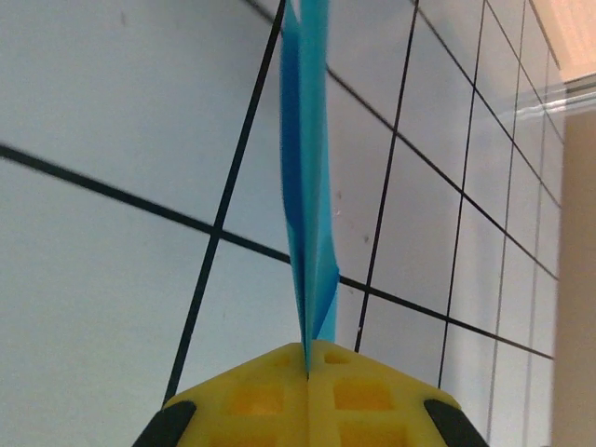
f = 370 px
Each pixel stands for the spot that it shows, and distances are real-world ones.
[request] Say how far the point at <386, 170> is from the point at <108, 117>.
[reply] ~0.155 metres
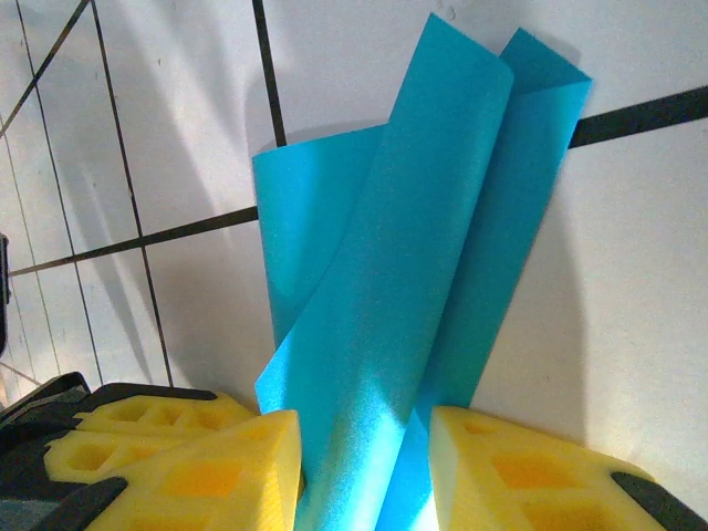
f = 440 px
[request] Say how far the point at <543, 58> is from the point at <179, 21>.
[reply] ~0.115 metres
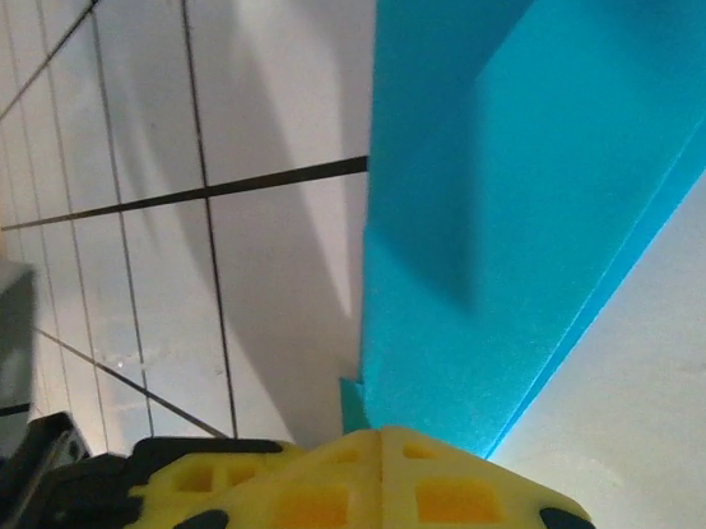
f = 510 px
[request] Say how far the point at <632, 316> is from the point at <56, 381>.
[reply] ~0.502 metres
